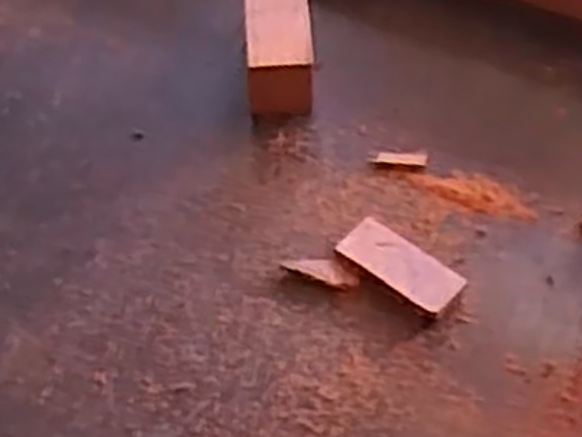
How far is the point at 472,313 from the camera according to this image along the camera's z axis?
40.2cm

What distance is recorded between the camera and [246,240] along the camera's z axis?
0.421 m

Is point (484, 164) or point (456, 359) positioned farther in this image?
point (484, 164)

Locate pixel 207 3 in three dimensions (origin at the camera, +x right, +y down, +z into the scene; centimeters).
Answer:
(-4.0, -10.3, 49.3)

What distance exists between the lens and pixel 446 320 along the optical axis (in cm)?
39.8

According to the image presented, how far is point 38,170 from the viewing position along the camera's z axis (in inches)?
17.41

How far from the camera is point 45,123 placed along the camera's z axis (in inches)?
17.75

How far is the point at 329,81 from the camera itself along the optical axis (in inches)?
18.37

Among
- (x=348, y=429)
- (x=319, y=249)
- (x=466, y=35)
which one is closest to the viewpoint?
(x=348, y=429)

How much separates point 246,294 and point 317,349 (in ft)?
0.118

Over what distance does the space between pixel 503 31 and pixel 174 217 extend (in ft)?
0.580

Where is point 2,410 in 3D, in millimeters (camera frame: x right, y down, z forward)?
(-104, 69, 381)

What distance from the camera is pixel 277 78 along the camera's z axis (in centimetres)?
44.0

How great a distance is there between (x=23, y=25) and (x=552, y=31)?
0.248 metres

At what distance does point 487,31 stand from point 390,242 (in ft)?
0.419

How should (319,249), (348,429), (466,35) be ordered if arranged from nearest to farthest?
(348,429), (319,249), (466,35)

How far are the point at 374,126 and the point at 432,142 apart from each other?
0.026m

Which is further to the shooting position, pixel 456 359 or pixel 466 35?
pixel 466 35

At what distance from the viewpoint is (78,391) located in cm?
38.6

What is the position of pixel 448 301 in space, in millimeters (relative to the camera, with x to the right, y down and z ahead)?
(59, 31, 397)

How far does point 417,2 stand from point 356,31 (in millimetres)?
35

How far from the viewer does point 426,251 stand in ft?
1.361

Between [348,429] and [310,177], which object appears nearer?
[348,429]
